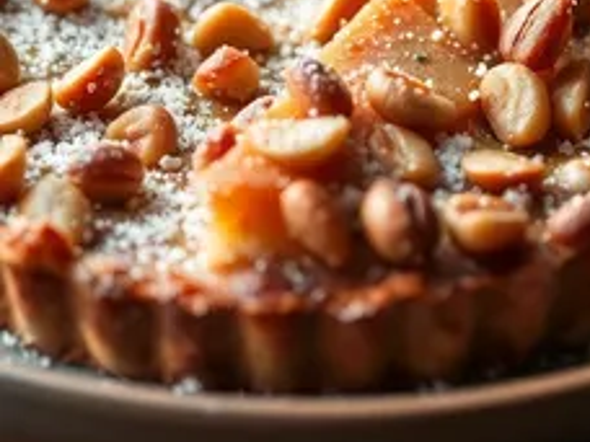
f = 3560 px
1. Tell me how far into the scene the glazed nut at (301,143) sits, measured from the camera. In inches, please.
29.5 in
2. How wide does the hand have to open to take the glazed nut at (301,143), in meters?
0.011 m
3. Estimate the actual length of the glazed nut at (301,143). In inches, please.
0.8 in
